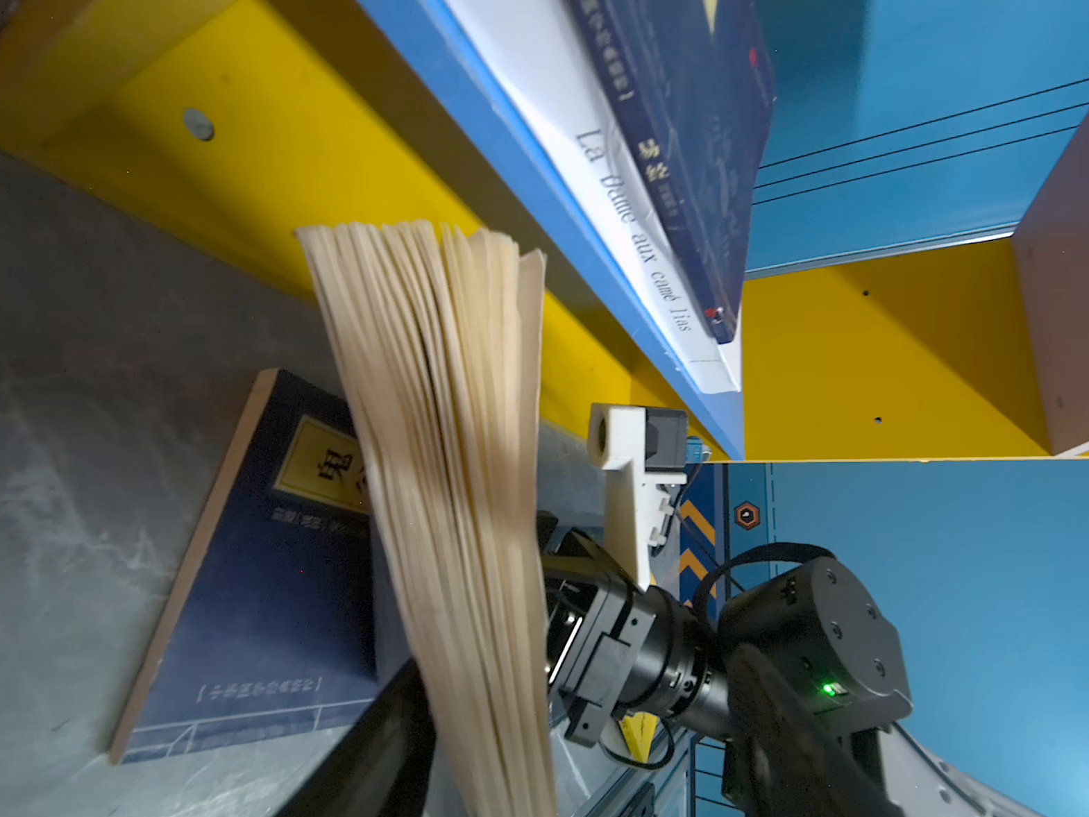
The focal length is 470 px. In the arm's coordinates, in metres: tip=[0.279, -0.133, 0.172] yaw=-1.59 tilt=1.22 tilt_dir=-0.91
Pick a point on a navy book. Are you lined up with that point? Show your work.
Navy book: at (259, 666)
Where the gripper would land, going straight down: (165, 605)
Error right in the picture ≈ 0.031 m
Error up in the picture ≈ -0.026 m
Picture right, in the arm's axes = (cos(yaw), sin(yaw)) = (cos(-1.59), sin(-1.59)) = (-0.019, -1.000)
Picture up, in the arm's axes = (-sin(yaw), cos(yaw)) = (1.000, -0.019)
Move = error right * picture right + error up * picture up = 0.031 * (-0.019, -1.000) + (-0.026) * (1.000, -0.019) = (-0.027, -0.031) m
Target = tip + move = (0.279, -0.133) + (-0.027, -0.031) = (0.252, -0.164) m
Length of the move = sqrt((-0.027)^2 + (-0.031)^2) = 0.041 m
Lined up (within 0.02 m)? 0.041 >= 0.02, so no
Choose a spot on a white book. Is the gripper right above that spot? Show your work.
White book: at (523, 36)
Where the gripper would land, going straight down: (165, 605)
Error right in the picture ≈ -0.020 m, ignoring height (the point only appears right of the landing spot because of the viewpoint)
Error up in the picture ≈ 0.123 m
Picture right, in the arm's axes = (cos(yaw), sin(yaw)) = (cos(-1.59), sin(-1.59)) = (-0.019, -1.000)
Picture up, in the arm's axes = (-sin(yaw), cos(yaw)) = (1.000, -0.019)
Move = error right * picture right + error up * picture up = -0.020 * (-0.019, -1.000) + 0.123 * (1.000, -0.019) = (0.123, 0.018) m
Target = tip + move = (0.279, -0.133) + (0.123, 0.018) = (0.402, -0.115) m
Length of the move = sqrt(0.123^2 + 0.018^2) = 0.124 m
Lined up (within 0.02 m)? 0.124 >= 0.02, so no
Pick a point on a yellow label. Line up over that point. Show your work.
Yellow label: at (320, 475)
Where the gripper would land, going straight down: (165, 605)
Error right in the picture ≈ 0.047 m
Error up in the picture ≈ 0.042 m
Picture right, in the arm's axes = (cos(yaw), sin(yaw)) = (cos(-1.59), sin(-1.59)) = (-0.019, -1.000)
Picture up, in the arm's axes = (-sin(yaw), cos(yaw)) = (1.000, -0.019)
Move = error right * picture right + error up * picture up = 0.047 * (-0.019, -1.000) + 0.042 * (1.000, -0.019) = (0.041, -0.048) m
Target = tip + move = (0.279, -0.133) + (0.041, -0.048) = (0.320, -0.181) m
Length of the move = sqrt(0.041^2 + (-0.048)^2) = 0.063 m
Lined up to begin with (within 0.02 m)? 0.063 >= 0.02, so no
